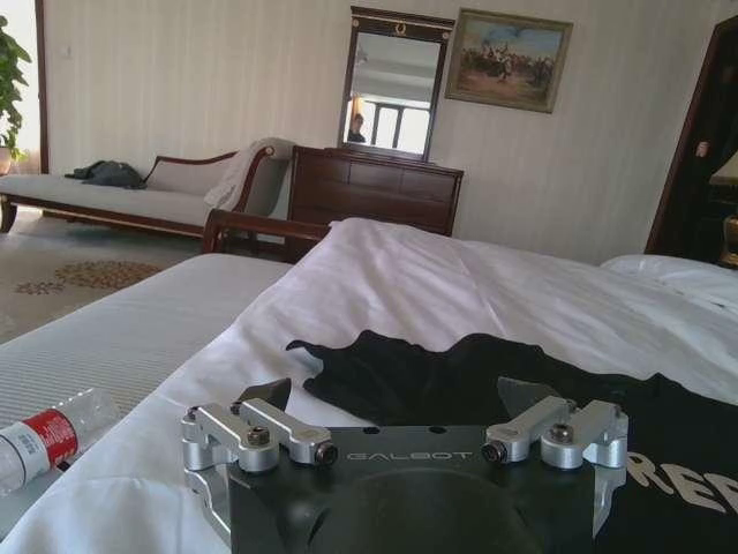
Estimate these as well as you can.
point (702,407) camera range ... 0.56 m.
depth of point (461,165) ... 3.51 m.
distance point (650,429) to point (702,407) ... 0.13 m.
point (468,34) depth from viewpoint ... 3.26 m.
